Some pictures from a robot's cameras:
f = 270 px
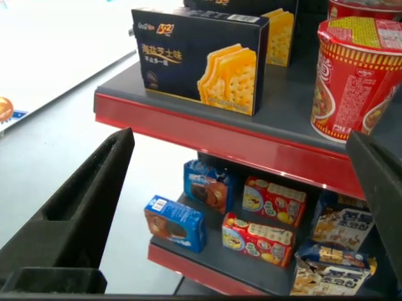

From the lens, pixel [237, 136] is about 29.3 centimeters away.
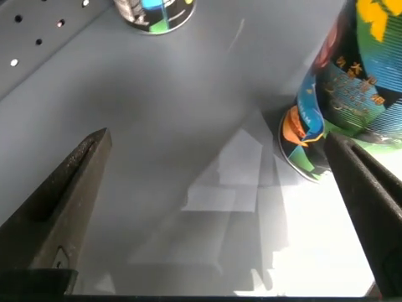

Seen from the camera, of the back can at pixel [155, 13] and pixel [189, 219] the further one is the back can at pixel [155, 13].
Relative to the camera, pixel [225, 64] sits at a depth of 19.4 centimeters.
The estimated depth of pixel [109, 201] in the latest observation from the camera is 16.5 centimeters.
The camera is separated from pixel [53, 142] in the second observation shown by 18.0 centimeters.
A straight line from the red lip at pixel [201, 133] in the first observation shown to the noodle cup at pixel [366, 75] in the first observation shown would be 16.9 centimeters long.
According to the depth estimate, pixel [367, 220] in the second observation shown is 9.2 centimeters from the camera.
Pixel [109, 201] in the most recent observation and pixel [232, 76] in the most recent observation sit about 11.6 centimeters from each other.
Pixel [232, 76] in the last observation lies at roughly 19.1 centimeters from the camera.
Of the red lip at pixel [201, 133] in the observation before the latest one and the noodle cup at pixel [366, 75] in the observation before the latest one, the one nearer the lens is the noodle cup.
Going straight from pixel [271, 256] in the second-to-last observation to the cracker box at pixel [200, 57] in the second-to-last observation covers 41.9 centimeters.
